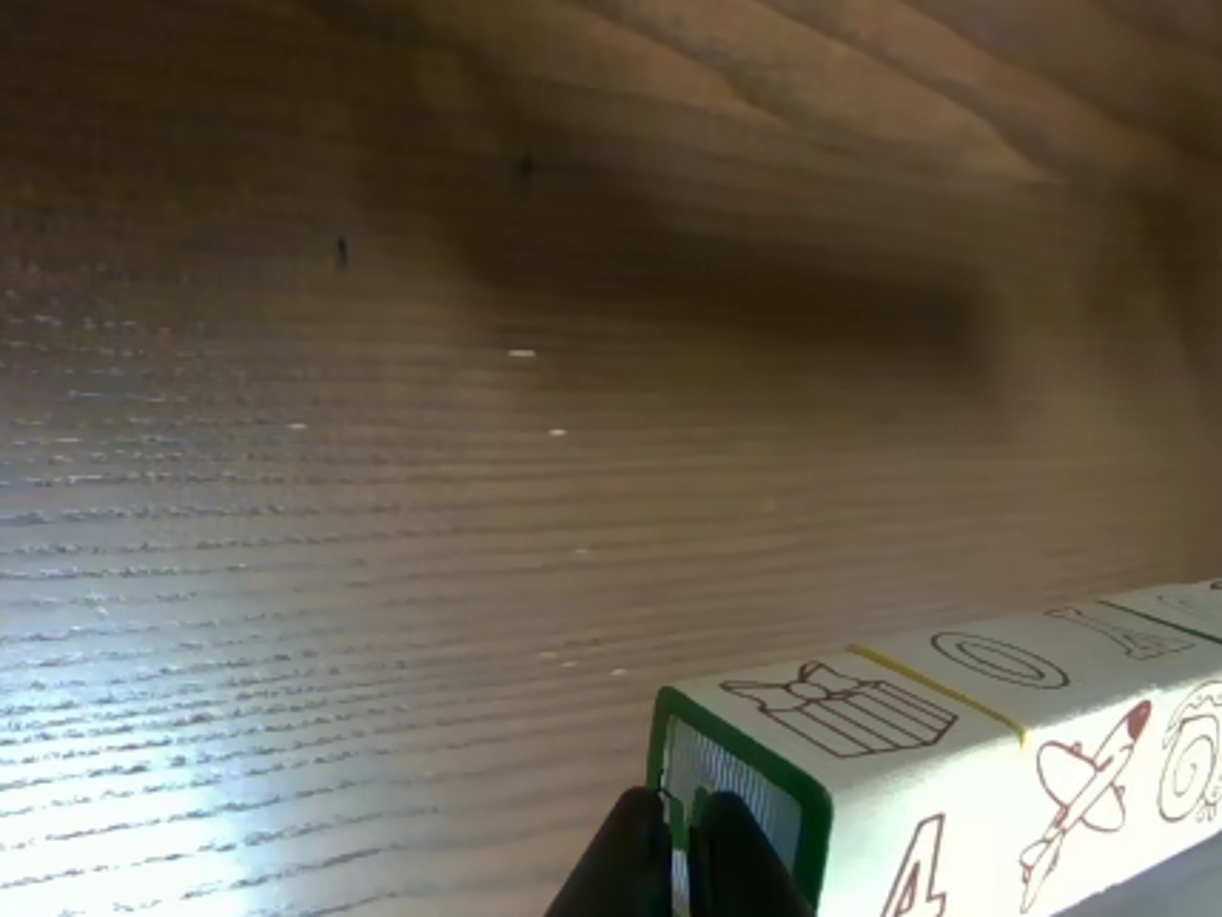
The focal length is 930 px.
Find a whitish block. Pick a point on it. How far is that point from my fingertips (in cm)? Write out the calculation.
Where the fingertips would meet: at (674, 838), depth ≈ 9.5 cm
Whitish block: at (978, 764), depth ≈ 10.5 cm
Ahead = object depth − fingertip depth = 10.5 − 9.5 = 1.0 cm
Right of the fingertips ≈ 3.4 cm
Down from the fingertips ≈ -0.5 cm
Straight-line distance = √(ahead² + right² + down²) = √(1.0² + 3.4² + (-0.5)²) = 3.6 cm
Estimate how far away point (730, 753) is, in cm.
10.3
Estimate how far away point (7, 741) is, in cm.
14.8
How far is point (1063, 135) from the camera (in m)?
0.255
